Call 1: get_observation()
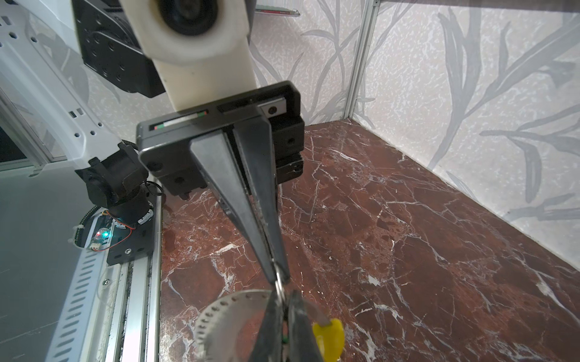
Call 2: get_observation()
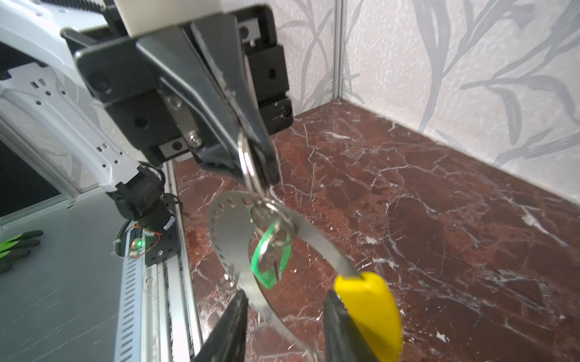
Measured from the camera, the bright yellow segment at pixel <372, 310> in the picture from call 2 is 80 mm away.
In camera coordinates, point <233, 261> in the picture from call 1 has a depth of 371 mm.
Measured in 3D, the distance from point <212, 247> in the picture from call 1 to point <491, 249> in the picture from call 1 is 551 mm.
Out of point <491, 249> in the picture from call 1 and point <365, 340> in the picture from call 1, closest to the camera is point <365, 340> in the picture from call 1.
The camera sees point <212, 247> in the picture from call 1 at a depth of 390 mm.
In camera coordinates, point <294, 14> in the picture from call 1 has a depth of 547 mm.
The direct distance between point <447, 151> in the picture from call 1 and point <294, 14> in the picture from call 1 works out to 551 mm.
